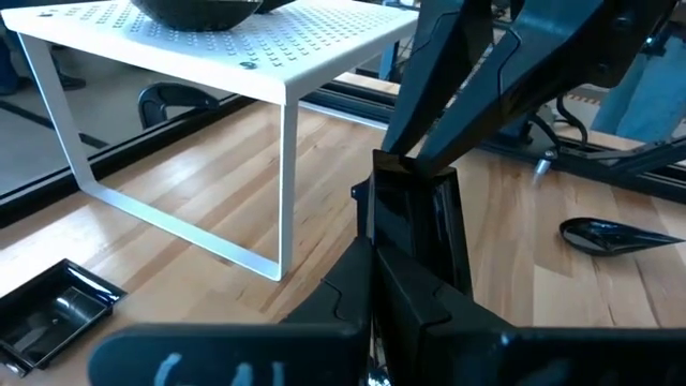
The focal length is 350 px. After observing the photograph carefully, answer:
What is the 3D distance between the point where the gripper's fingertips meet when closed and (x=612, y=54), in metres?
0.100

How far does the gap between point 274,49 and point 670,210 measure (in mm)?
466

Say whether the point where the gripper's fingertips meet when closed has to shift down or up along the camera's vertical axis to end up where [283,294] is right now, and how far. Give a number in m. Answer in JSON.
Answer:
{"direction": "down", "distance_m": 0.054}

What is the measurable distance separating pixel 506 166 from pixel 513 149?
2.7 cm

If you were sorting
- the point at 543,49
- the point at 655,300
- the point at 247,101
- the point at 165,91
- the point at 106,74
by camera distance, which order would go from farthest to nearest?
the point at 106,74, the point at 247,101, the point at 165,91, the point at 655,300, the point at 543,49

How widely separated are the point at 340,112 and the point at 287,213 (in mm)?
339

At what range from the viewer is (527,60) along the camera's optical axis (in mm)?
111

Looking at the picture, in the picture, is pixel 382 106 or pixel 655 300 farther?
pixel 382 106

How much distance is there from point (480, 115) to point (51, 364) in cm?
26.5

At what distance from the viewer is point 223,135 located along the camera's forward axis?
44.4cm

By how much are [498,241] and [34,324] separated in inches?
14.12

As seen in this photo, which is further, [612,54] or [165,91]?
[165,91]

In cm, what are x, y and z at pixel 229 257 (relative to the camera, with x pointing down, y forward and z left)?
(5.0, 27.9, 9.3)

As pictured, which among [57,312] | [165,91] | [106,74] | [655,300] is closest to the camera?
[57,312]

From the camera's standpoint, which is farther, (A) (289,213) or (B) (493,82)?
(A) (289,213)

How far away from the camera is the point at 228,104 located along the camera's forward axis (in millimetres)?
489

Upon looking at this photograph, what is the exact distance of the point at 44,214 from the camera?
0.299m

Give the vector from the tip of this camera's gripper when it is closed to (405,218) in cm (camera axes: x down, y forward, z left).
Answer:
(-1.1, 1.3, -1.1)

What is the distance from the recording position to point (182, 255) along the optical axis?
0.277 metres

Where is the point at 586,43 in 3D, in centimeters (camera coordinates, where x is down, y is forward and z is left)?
(-4.7, 10.6, -7.5)

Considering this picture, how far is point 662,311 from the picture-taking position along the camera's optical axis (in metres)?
0.274

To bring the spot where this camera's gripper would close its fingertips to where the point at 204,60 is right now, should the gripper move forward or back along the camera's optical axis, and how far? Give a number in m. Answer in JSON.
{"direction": "forward", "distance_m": 0.081}

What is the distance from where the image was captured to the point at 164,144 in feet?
1.337

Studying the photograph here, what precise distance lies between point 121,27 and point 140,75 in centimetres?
333.7

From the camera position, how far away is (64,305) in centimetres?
22.8

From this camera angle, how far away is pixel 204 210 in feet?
1.065

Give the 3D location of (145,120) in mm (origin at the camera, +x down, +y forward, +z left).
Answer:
(-101, 462, 268)
